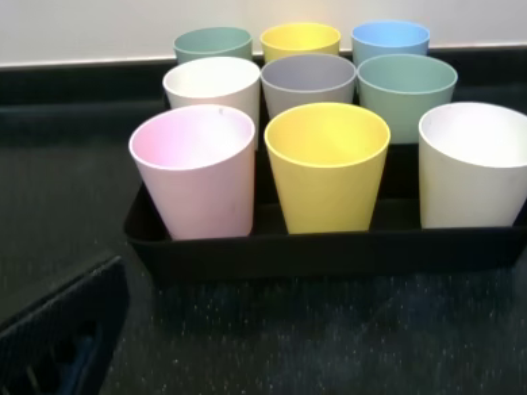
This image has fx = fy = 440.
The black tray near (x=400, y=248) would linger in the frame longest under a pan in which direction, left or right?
right
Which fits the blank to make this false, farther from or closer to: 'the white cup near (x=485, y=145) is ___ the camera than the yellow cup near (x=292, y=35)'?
farther from
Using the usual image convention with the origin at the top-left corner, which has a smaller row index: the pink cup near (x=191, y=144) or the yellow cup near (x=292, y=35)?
the yellow cup
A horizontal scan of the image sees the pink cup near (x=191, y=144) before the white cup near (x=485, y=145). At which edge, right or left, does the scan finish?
right
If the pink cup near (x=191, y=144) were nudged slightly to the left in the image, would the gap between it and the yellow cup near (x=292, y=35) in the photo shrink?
no
